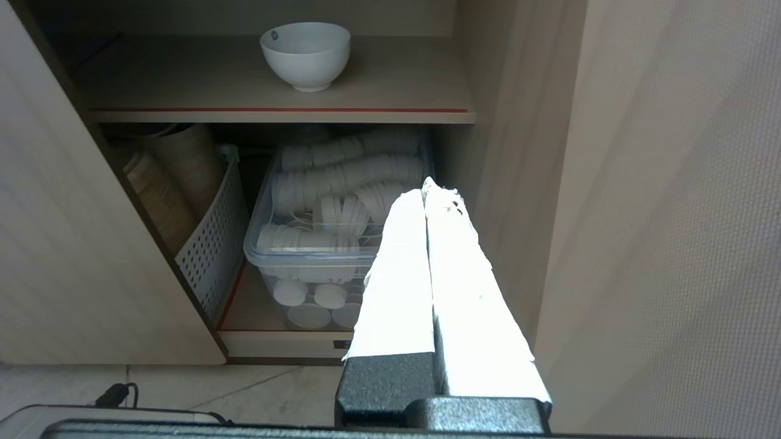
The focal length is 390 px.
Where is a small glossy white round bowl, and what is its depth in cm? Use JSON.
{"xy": [294, 41], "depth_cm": 54.2}
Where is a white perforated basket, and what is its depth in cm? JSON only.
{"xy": [210, 256], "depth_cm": 70.4}
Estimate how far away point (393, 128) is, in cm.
81.0
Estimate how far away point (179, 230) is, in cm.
64.8
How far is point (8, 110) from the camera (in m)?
0.350
